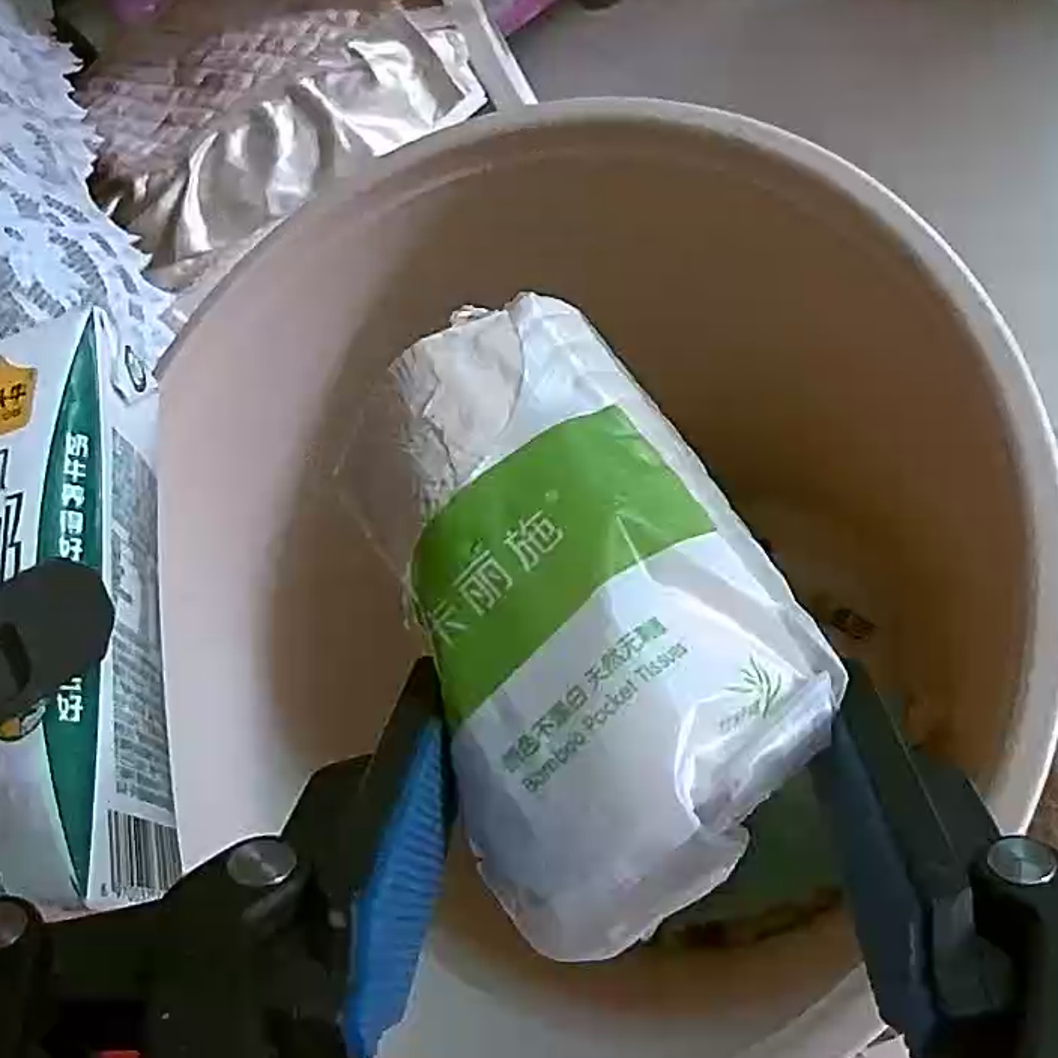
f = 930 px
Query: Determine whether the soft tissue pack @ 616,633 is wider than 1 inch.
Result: Yes
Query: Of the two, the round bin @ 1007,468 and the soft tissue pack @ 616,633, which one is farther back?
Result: The round bin
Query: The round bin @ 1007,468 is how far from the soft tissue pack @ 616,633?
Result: 0.104 meters
